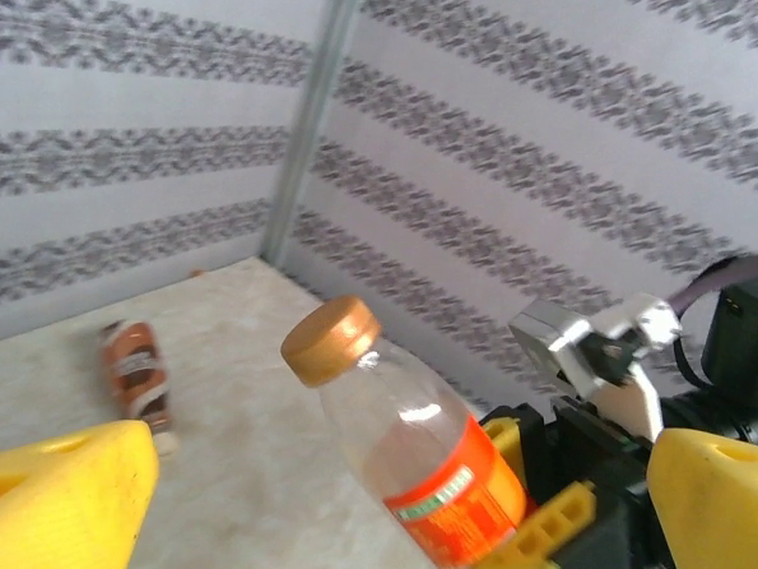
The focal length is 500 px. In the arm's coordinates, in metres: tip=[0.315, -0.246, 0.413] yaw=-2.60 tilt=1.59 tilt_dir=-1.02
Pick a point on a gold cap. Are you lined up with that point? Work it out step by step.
Gold cap: at (329, 338)
Where the gripper would land if lowered straight down: below the image
Gap right in the image ≈ -0.014 m
Gap up in the image ≈ 0.095 m
Image right, in the arm's axes = (cos(yaw), sin(yaw)) = (cos(-2.60), sin(-2.60)) = (-0.857, -0.516)
Image up, in the arm's axes = (-sin(yaw), cos(yaw)) = (0.516, -0.857)
Move = gap right * image right + gap up * image up = -0.014 * (-0.857, -0.516) + 0.095 * (0.516, -0.857) = (0.061, -0.074) m
Target = tip + move = (0.315, -0.246) + (0.061, -0.074) = (0.376, -0.320) m
Length of the move = sqrt(0.061^2 + (-0.074)^2) = 0.096 m
Lined up (within 0.02 m)? 0.096 >= 0.02, so no
